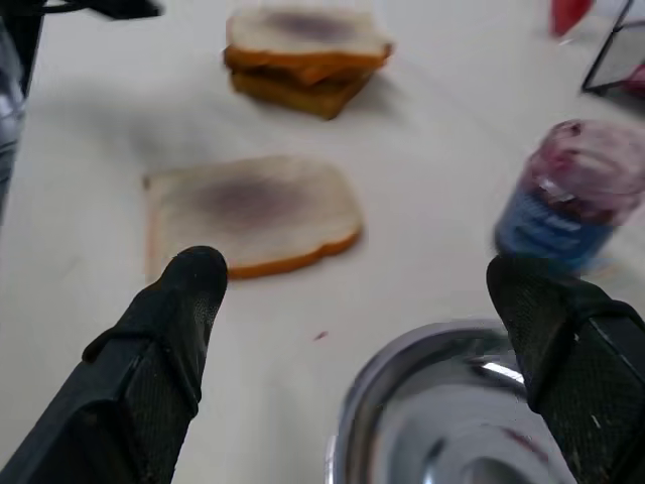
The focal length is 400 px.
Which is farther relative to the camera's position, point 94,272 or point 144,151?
point 144,151

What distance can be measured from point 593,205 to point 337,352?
0.482ft

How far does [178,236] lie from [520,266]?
193 mm

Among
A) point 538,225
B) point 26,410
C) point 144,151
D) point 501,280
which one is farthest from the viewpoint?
point 144,151

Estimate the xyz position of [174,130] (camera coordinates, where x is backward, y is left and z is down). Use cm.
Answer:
(-34.1, 12.5, -9.7)

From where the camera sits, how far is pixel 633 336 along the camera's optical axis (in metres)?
0.063

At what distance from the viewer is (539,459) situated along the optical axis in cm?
16.4

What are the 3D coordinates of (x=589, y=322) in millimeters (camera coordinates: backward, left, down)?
(-67, -47, 14)

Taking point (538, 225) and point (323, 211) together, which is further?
point (323, 211)

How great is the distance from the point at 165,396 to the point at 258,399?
12.5cm

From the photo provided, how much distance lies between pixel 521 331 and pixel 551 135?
16.5cm

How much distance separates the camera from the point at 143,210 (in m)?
0.270

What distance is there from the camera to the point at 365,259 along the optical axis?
24.3 cm

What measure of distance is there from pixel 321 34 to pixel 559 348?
1.128 feet

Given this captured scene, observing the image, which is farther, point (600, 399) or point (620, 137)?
point (620, 137)

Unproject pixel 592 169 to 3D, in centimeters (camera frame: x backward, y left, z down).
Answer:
(-18.6, -13.1, -3.4)

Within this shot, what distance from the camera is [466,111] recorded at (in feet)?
1.256

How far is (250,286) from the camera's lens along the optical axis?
0.226 m

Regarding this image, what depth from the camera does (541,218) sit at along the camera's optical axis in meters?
0.210

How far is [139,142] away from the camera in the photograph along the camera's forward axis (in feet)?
1.072

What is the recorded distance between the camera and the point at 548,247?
216mm

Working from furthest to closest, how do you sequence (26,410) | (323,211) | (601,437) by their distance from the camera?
(323,211) > (26,410) > (601,437)

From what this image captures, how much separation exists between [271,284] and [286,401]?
0.068 metres
